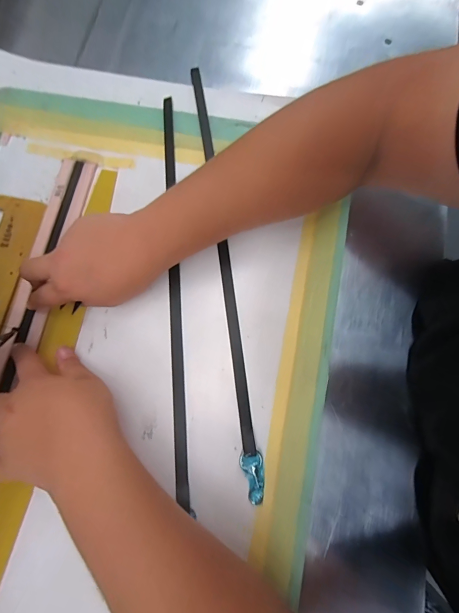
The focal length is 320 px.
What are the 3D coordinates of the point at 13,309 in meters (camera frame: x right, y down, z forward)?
(-0.239, 0.004, 0.349)

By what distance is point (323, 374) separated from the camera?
340 mm

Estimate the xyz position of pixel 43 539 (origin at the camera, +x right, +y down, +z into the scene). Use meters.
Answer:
(-0.195, 0.243, 0.331)

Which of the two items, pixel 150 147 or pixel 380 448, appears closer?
pixel 380 448

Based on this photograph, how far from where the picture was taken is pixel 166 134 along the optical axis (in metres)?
0.396

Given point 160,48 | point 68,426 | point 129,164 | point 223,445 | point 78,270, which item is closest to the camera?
point 68,426

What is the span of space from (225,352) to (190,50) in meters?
0.413

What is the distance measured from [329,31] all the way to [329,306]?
0.394 m

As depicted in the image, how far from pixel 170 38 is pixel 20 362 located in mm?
468

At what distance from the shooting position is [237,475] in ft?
1.035

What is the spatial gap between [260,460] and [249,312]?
152 mm

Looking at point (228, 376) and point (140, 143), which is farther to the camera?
point (140, 143)

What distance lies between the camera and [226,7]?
443mm

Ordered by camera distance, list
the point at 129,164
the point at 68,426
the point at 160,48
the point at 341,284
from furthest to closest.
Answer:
1. the point at 160,48
2. the point at 129,164
3. the point at 341,284
4. the point at 68,426

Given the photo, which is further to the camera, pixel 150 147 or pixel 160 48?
pixel 160 48

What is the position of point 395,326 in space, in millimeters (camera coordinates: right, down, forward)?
(184, 22, 351)

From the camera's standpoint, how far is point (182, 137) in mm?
396

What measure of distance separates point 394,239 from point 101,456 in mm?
430

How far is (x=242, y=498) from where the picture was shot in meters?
0.309

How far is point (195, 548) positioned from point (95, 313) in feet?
0.797

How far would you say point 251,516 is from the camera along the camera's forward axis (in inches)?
11.98

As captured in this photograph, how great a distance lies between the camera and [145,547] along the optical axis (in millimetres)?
220

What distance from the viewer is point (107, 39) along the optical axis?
435 millimetres
